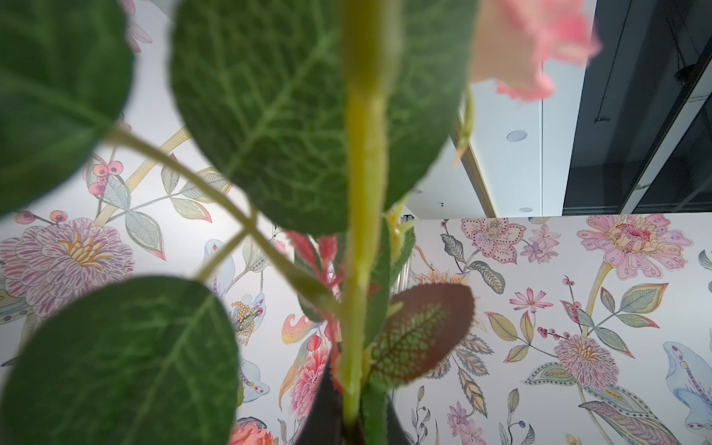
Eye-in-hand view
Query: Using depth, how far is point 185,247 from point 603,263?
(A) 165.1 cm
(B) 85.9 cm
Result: B
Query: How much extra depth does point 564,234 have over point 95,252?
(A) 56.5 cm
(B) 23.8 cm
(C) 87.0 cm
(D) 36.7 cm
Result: D
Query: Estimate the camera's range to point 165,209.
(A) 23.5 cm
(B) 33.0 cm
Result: B
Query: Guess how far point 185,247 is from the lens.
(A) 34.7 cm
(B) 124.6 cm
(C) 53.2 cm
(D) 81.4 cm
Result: A
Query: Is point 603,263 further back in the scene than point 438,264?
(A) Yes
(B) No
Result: B
